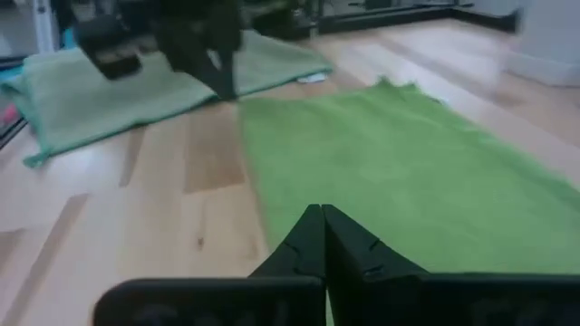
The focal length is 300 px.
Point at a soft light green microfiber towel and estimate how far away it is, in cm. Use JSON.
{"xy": [369, 150], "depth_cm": 24.6}
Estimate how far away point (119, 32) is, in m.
0.23
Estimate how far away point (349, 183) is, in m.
0.21
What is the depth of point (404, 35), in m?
0.52
